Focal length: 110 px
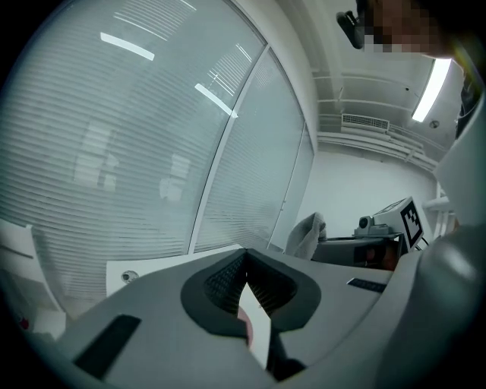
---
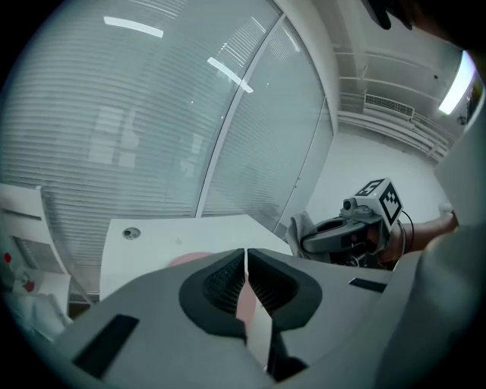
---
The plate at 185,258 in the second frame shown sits 28.5 centimeters from the camera.
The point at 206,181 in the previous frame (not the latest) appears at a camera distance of 53.0 centimeters.
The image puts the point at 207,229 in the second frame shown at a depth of 50.8 centimeters.
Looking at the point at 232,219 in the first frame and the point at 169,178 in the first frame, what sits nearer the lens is the point at 169,178 in the first frame.
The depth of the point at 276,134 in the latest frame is 72.6 centimeters.
